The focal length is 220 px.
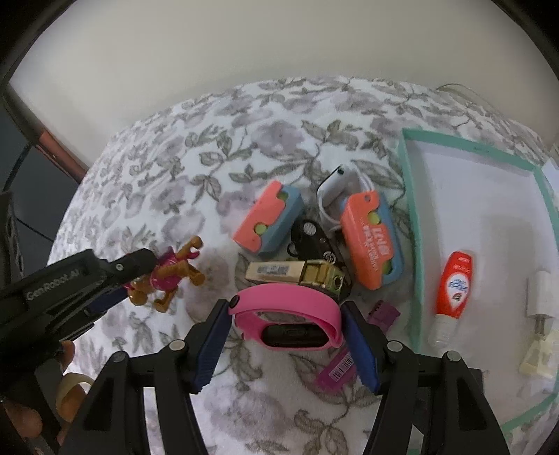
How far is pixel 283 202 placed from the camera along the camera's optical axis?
18.7cm

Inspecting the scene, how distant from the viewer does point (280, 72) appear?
13.17 inches

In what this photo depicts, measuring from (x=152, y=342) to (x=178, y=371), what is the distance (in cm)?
17.4

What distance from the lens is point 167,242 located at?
0.231m

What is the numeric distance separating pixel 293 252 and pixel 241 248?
5.2 cm

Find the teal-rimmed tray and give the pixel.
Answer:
[413, 209]

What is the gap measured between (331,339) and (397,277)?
75 millimetres

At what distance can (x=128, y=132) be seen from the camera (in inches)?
18.44

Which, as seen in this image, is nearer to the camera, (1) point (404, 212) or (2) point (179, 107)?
(1) point (404, 212)

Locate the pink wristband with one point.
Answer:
(285, 315)

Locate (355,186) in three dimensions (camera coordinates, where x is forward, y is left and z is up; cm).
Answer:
(18.4, -6.6, 5.5)

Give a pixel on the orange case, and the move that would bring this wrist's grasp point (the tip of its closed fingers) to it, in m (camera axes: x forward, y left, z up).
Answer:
[370,242], offset (0.014, -0.061, 0.040)

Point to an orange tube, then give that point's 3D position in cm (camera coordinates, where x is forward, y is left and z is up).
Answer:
(452, 285), at (12.1, -12.6, -2.9)

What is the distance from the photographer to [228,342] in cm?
17.0

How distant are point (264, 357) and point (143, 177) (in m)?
0.351

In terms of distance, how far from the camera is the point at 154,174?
0.302 metres

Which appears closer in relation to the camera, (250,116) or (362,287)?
(362,287)

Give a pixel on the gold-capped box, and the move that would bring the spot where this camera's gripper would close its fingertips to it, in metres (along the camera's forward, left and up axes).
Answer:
(297, 275), offset (0.006, -0.008, 0.018)

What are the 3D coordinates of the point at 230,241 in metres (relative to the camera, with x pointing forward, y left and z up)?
(0.208, 0.053, 0.005)

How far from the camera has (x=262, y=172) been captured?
233mm

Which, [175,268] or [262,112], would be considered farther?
[262,112]

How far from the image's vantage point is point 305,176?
8.51 inches
